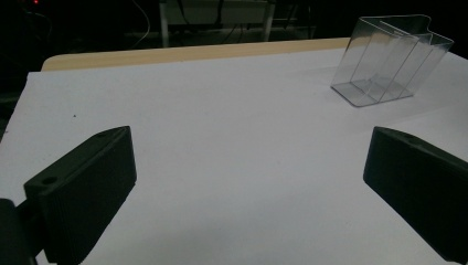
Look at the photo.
Am I right that the organizer at pixel [395, 52] is wider than 210 millimetres? (Y/N)
N
